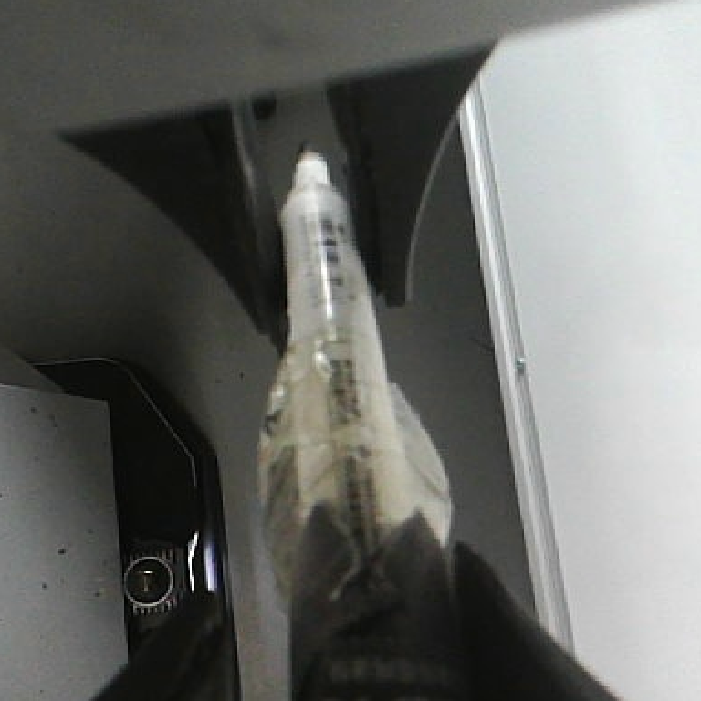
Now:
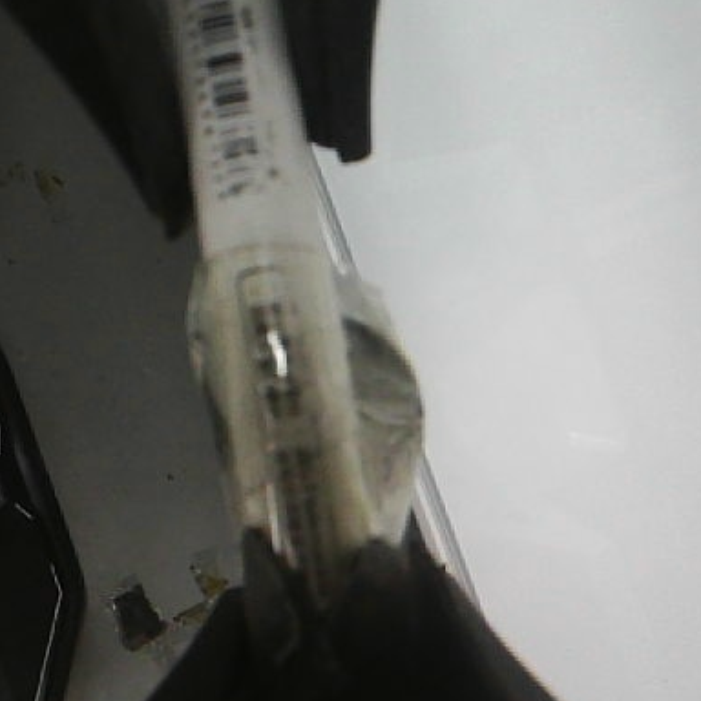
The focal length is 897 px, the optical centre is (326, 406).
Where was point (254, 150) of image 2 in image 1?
moved
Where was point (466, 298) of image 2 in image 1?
[675, 625]
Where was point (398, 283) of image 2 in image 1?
[603, 580]
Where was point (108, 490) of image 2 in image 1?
[282, 613]
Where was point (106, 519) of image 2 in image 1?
[274, 642]
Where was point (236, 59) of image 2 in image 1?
moved
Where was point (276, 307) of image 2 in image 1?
moved
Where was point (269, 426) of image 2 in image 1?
moved
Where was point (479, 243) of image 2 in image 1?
[700, 574]
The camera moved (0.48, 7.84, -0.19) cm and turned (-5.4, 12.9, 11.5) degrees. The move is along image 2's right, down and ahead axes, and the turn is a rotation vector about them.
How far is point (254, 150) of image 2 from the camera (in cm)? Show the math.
Same point in image 1: it moved, so can't triangulate
Depth ~ 10.4 cm
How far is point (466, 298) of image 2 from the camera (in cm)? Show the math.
Same point in image 1: (675, 625)
Lens distortion: small
Corrected for the turn = (675, 625) rotated by (5.4, -12.9, -11.5) degrees = (481, 478)
Shift in y = 478 - 298 = 180 px
Pixels from centre = 478 - 406 = 72 px
Depth = (focal length * move down - pixels from centre * move ahead) / shift = (897 * 7.84 - 72 * (-0.19)) / 180 = (7032.48 - (-13.68)) / 180 = 7046.16 / 180 = 39.1 cm
